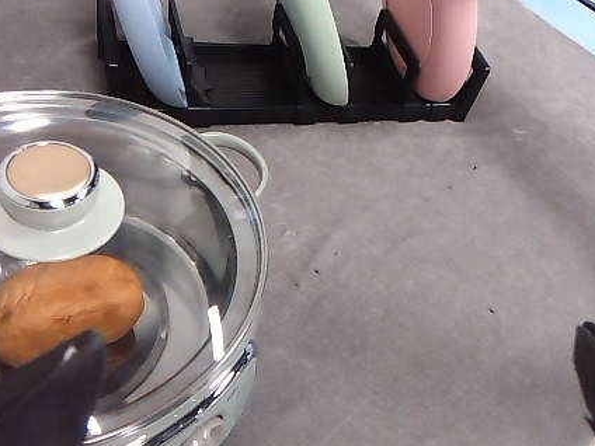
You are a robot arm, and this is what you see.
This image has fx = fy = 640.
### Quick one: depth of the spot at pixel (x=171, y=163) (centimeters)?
45.6 centimeters.

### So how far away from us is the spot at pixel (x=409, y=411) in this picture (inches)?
19.9 inches.

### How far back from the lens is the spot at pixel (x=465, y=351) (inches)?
21.7 inches.

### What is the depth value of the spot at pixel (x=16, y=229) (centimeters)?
33.4 centimeters.

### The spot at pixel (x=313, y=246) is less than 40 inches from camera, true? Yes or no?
Yes.

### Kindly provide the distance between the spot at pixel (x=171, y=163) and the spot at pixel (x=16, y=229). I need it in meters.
0.140 meters.

